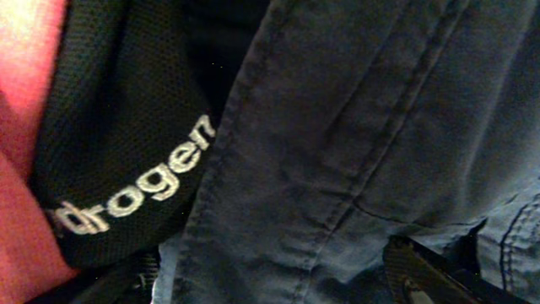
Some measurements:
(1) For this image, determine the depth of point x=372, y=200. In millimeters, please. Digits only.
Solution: 79
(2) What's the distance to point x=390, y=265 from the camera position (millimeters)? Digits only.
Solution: 93
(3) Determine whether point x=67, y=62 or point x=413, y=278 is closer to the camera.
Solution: point x=67, y=62
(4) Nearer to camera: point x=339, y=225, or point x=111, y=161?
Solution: point x=111, y=161
